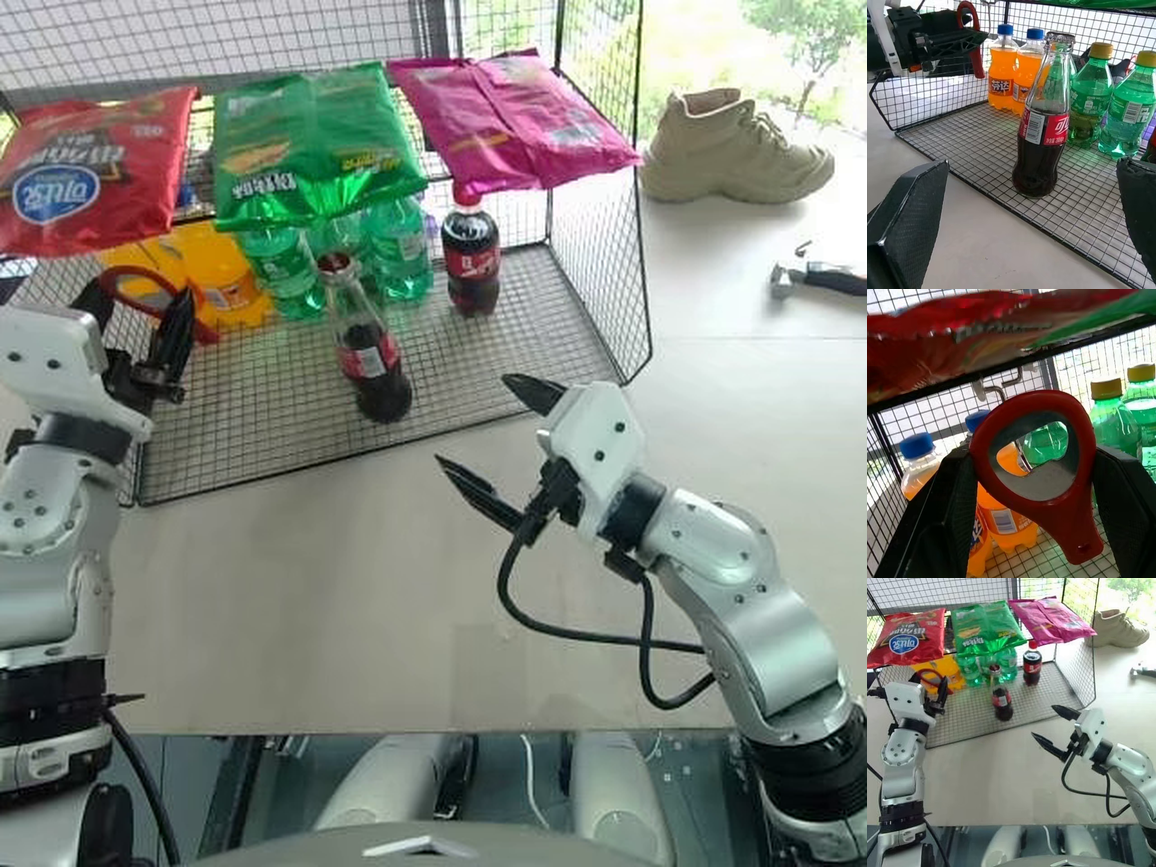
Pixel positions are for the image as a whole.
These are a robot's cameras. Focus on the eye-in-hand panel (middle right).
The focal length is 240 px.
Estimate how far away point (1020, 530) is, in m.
0.253
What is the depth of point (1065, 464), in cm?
10.1
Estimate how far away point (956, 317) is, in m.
0.062
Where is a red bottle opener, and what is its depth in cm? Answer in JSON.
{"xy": [1077, 529], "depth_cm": 9.9}
